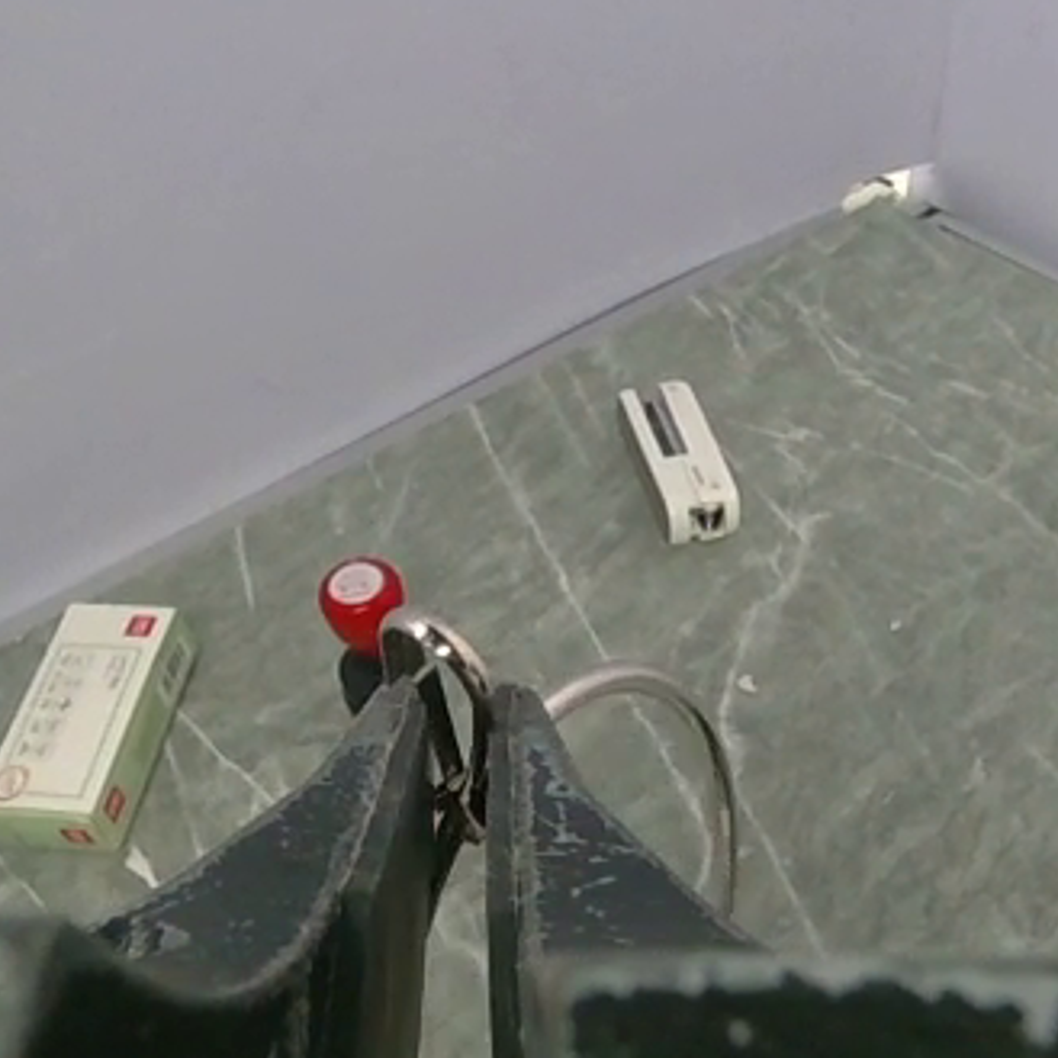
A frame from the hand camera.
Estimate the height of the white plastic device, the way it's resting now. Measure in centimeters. 2.8
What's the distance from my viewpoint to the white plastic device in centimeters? 61.4
